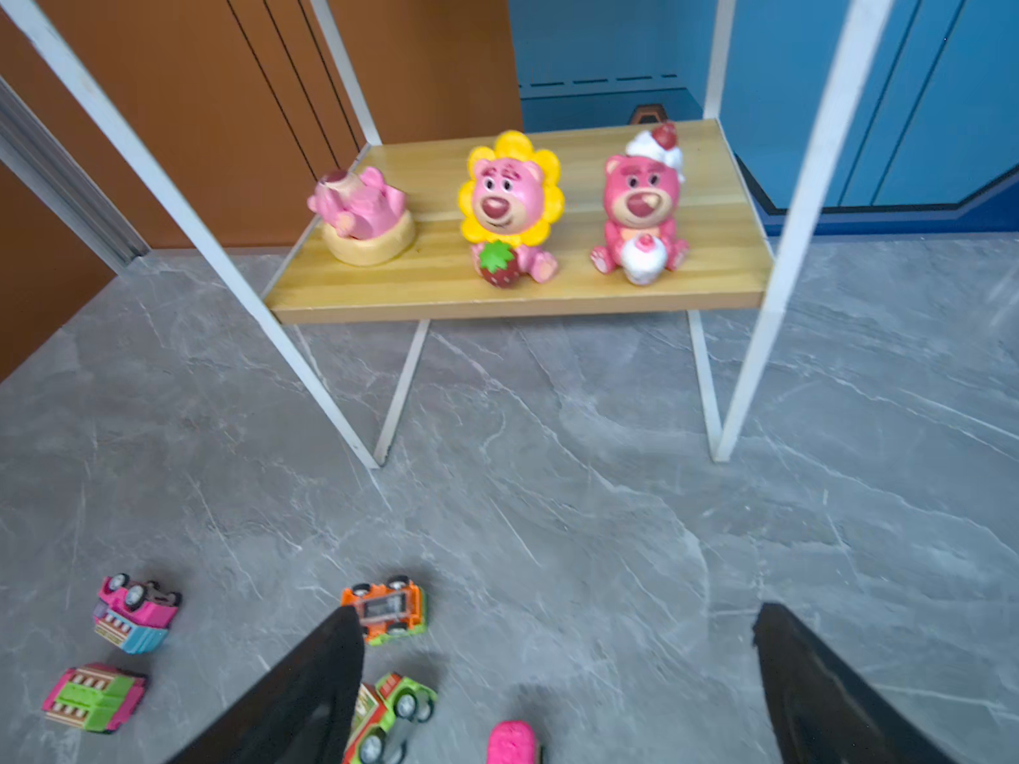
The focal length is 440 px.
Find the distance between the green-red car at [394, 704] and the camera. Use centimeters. Around 24.4 cm.
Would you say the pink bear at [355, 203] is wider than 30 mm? Yes.
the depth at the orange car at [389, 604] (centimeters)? The depth is 27.7 cm.
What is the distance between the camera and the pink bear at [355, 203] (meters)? 0.252 m.
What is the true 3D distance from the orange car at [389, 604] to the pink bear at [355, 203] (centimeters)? Just about 22.9 cm.
